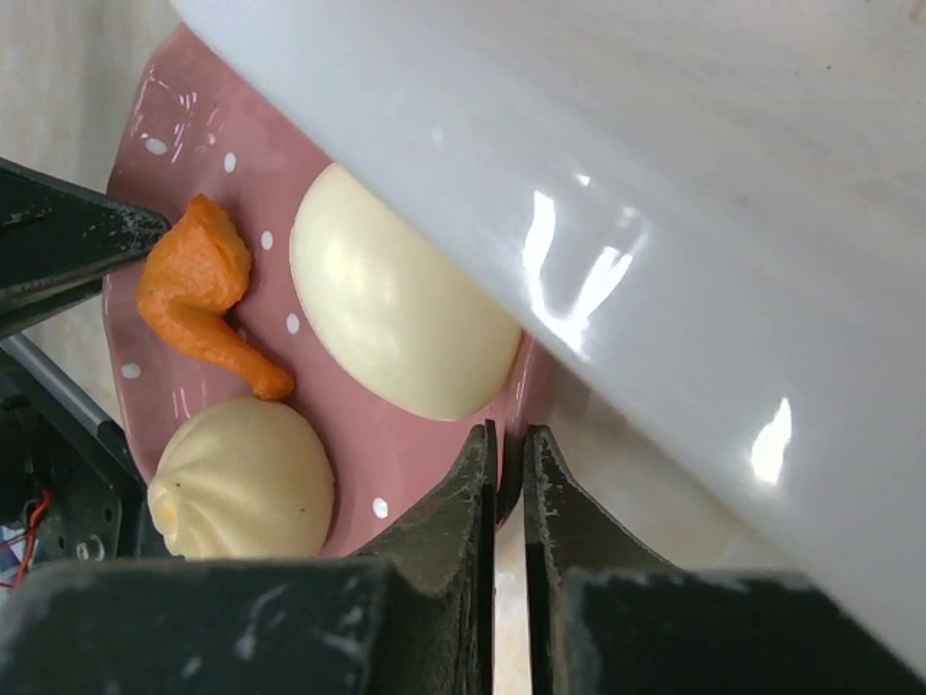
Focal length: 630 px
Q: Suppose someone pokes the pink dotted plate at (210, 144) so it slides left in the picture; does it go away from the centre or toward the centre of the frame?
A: Away from the centre
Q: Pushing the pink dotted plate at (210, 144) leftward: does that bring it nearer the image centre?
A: No
